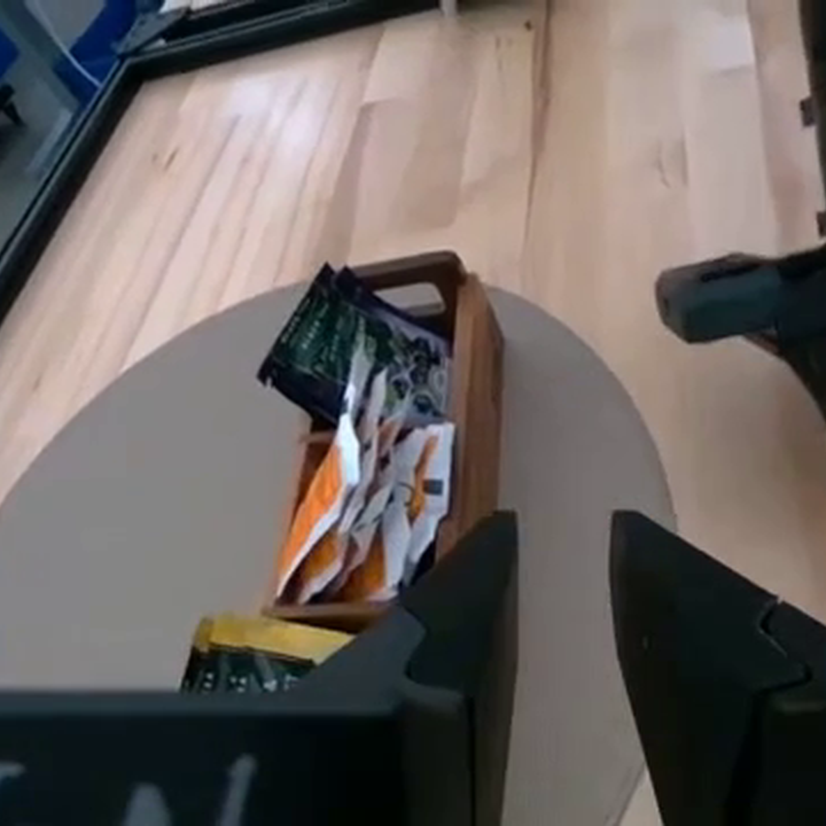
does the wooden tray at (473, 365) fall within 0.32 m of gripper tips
Yes

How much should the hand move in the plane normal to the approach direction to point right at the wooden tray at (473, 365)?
0.022 m to the left; 0.034 m down

